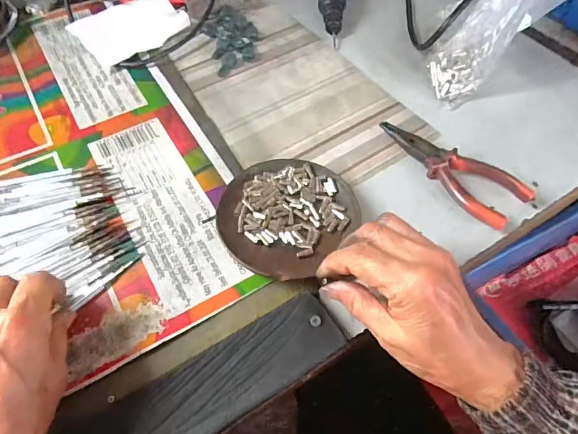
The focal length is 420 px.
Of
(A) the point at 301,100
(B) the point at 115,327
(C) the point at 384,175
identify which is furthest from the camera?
(A) the point at 301,100

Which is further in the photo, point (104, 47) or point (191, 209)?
point (104, 47)

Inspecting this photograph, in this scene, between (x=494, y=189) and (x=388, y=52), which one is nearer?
(x=494, y=189)

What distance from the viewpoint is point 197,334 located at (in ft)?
0.99

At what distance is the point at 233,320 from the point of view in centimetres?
30.8

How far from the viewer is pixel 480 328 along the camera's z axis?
0.823 ft

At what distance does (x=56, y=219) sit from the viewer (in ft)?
1.11

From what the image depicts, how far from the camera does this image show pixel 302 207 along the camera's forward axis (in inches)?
13.98

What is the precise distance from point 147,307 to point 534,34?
54.9 cm

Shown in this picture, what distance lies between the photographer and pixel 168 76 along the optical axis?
1.509 ft

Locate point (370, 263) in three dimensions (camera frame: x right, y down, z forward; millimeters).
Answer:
(49, 27, 249)

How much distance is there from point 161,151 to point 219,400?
0.771 feet

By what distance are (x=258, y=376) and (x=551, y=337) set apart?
361mm

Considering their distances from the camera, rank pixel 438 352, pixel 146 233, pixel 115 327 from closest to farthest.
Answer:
pixel 438 352 → pixel 115 327 → pixel 146 233

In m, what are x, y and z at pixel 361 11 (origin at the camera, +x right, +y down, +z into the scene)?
(0.093, -0.265, 0.542)

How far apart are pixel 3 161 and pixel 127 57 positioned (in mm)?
176

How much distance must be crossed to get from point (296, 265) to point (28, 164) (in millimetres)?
268

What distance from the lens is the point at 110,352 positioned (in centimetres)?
29.0

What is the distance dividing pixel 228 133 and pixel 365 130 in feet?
0.45

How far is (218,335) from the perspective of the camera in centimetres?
30.2

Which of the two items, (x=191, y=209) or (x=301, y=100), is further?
(x=301, y=100)

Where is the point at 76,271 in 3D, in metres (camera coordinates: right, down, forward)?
(-0.160, 0.041, 0.316)

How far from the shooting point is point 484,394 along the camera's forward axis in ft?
0.80
